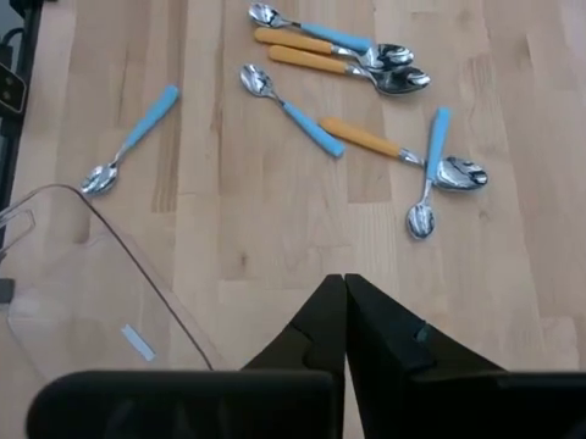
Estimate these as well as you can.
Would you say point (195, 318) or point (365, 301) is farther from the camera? point (195, 318)
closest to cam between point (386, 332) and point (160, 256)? point (386, 332)
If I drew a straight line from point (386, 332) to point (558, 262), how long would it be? 0.429 m
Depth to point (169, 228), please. 0.427 m
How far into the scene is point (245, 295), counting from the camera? 0.406 m
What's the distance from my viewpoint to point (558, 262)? 0.407 m
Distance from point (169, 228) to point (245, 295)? 0.111 m
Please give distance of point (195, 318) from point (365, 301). 0.346 m
